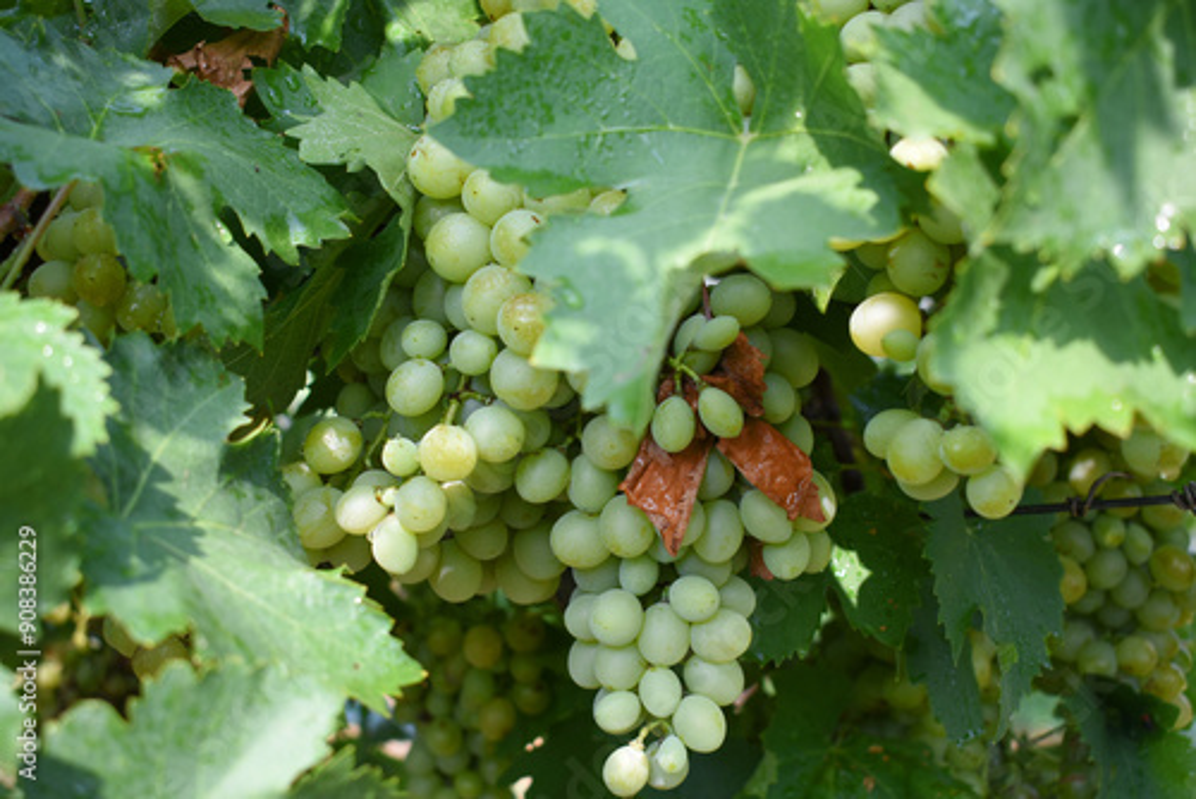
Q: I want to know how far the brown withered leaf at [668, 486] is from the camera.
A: 51.4 centimetres
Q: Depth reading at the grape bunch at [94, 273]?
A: 55.3 centimetres
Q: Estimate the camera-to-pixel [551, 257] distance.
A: 44.7 centimetres
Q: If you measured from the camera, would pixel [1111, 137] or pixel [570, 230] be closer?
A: Pixel [1111, 137]
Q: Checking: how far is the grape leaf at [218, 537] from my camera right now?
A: 48.2 centimetres
